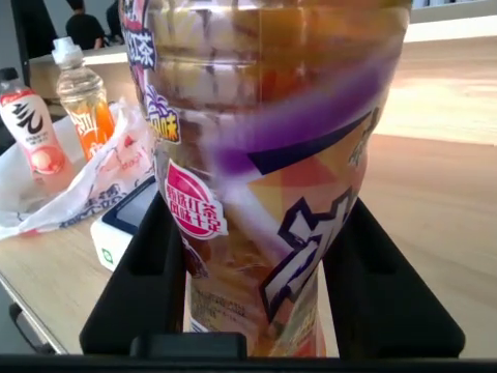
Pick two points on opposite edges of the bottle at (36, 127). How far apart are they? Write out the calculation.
Actual size ≈ 6.3 cm
Endpoints: (15, 138), (51, 120)
Size in pixels = sqrt((51 - 15)^2 + (138 - 120)^2) = 40 px
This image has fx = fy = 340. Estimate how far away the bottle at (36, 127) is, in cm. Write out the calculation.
Depth = focal length * actual size / size in pixels = 340 * 6.3 / 40 = 53.5 cm
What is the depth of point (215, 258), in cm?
8.3
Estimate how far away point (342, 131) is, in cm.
6.4
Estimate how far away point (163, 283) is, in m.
0.077
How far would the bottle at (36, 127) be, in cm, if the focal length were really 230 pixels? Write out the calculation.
Depth = focal length * actual size / size in pixels = 230 * 6.3 / 40 = 36.2 cm
